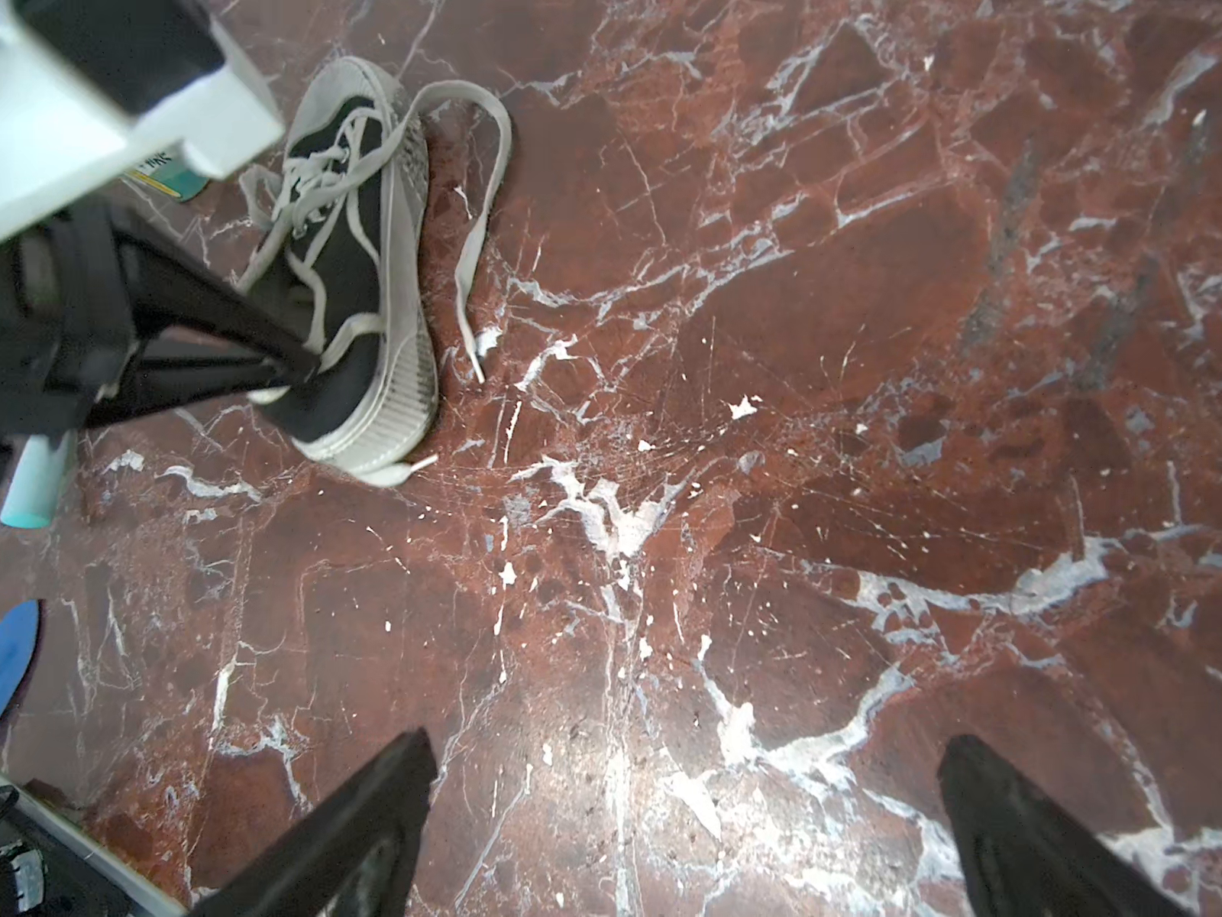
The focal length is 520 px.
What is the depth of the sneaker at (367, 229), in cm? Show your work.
Physical span ≈ 22.9 cm
Opposite edges: (339, 468), (386, 72)
Apparent span = sqrt((386 - 339)^2 + (468 - 72)^2) = 399 px
Depth = focal length * physical span / apparent span = 520 * 22.9 / 399 = 29.8 cm
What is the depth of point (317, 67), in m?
0.398
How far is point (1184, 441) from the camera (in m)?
0.179
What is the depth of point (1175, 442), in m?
0.180
